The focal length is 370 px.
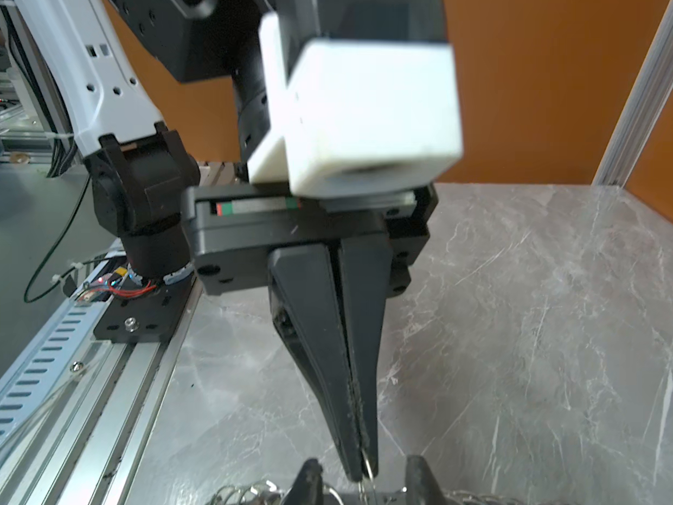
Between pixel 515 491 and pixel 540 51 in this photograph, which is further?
pixel 540 51

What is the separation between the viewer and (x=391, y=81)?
67mm

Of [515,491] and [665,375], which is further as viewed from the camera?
[665,375]

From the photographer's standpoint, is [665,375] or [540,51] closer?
[665,375]

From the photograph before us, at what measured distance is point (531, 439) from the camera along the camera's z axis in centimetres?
27.8

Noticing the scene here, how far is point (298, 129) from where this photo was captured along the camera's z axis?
0.073m

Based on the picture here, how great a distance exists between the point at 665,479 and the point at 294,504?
332mm

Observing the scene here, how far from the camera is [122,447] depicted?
0.945ft

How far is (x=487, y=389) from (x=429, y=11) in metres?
0.317

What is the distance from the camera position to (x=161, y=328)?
363mm

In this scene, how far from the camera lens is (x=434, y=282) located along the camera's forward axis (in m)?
0.434

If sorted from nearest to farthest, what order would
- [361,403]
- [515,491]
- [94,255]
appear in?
[361,403]
[515,491]
[94,255]

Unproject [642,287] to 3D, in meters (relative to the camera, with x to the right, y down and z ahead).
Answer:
(0.387, 0.042, 0.430)

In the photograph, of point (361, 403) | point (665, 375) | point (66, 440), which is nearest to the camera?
point (361, 403)

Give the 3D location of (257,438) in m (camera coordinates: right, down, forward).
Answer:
(-0.060, 0.134, 0.283)

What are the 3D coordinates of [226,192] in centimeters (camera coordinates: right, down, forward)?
(-4.0, -2.1, 13.9)

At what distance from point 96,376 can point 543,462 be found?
14.81 inches

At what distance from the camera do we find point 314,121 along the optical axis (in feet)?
0.219

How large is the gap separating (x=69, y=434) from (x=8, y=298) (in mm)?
197

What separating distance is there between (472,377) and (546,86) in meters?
0.547

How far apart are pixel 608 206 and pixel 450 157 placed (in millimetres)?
692

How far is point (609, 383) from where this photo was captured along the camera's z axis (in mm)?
319

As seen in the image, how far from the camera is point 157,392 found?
1.045 feet
